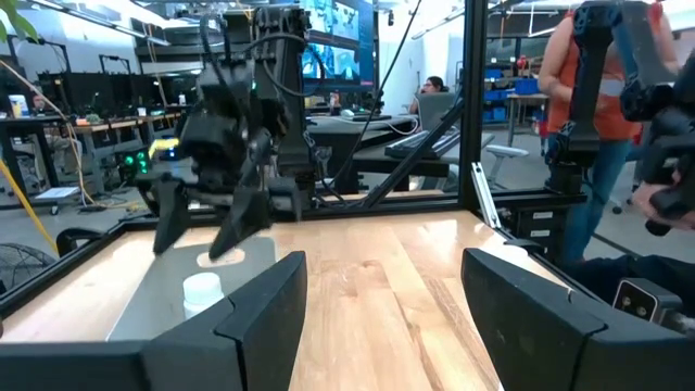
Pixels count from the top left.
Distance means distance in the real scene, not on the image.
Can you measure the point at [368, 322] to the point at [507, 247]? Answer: 0.302m
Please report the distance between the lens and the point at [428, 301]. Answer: 0.439m from the camera.
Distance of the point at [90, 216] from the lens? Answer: Approximately 3.241m.
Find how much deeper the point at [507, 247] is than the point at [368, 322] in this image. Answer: Roughly 0.175m farther from the camera.
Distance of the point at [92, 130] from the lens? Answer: Close to 3.471m.
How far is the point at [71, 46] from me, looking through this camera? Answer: Its depth is about 4.015m.
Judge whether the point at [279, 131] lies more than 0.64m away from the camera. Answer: no
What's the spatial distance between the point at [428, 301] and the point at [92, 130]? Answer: Straight line: 4.119m.
